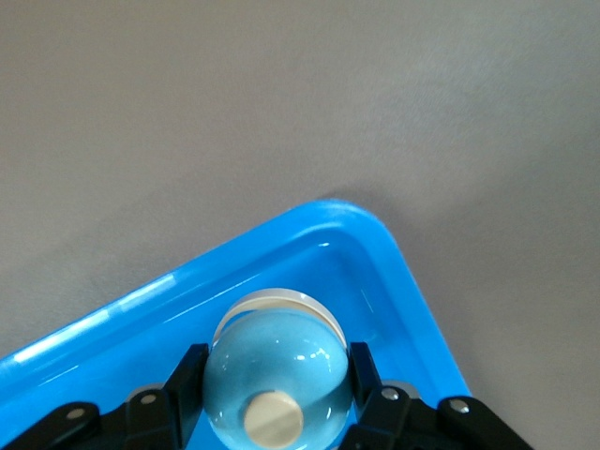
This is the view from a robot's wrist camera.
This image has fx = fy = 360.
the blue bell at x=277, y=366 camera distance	122 mm
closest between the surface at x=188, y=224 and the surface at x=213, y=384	The surface at x=213, y=384
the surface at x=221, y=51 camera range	205 mm
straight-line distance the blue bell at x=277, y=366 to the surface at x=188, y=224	116 mm
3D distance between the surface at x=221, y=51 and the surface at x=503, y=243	196 mm
